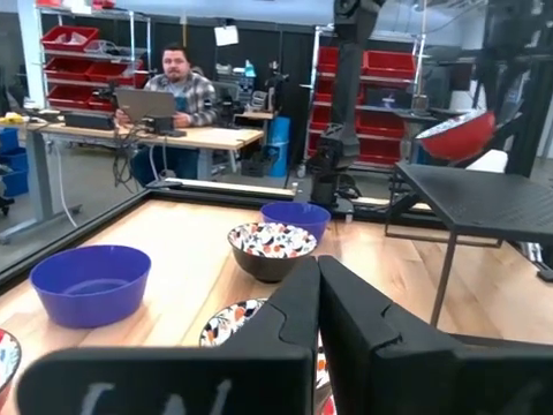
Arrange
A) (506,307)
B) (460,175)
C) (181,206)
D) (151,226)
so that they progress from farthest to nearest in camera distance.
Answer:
(181,206), (151,226), (460,175), (506,307)

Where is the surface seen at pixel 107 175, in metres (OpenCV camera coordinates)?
(-1.712, -0.321, 3.822)

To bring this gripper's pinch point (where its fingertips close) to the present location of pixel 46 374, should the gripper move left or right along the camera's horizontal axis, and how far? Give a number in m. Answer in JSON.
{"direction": "left", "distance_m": 0.034}

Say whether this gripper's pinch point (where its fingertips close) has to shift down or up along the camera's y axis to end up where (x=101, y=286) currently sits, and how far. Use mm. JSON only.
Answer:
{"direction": "down", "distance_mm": 75}

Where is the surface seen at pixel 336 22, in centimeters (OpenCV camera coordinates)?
(10.7, -32.7, 65.7)

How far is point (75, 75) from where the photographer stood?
3666mm

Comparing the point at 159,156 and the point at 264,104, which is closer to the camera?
the point at 159,156

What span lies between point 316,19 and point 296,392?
432.4 cm

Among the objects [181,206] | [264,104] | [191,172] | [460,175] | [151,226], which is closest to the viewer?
[460,175]

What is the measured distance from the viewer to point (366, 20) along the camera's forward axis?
64.7 cm

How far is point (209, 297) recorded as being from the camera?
0.45m

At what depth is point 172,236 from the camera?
61.5cm

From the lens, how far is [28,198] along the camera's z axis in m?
3.23

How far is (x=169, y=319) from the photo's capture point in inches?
15.92

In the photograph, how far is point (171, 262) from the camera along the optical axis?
20.87 inches

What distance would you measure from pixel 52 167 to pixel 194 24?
6.611ft

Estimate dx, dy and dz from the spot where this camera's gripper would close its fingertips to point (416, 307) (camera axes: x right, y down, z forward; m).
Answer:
(0.164, 0.105, 0.354)

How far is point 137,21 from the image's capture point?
3900 mm

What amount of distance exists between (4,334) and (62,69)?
13.626 feet

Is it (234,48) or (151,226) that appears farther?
(234,48)

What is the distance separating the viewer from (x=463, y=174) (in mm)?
608

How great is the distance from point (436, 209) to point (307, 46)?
3.84 m

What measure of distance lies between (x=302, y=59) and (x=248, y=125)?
93.4 cm

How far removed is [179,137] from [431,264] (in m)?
1.73

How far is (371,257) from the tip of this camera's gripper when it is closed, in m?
0.51

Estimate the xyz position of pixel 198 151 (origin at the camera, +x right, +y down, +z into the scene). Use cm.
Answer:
(-52.5, -37.8, 254.6)

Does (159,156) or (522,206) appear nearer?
(522,206)
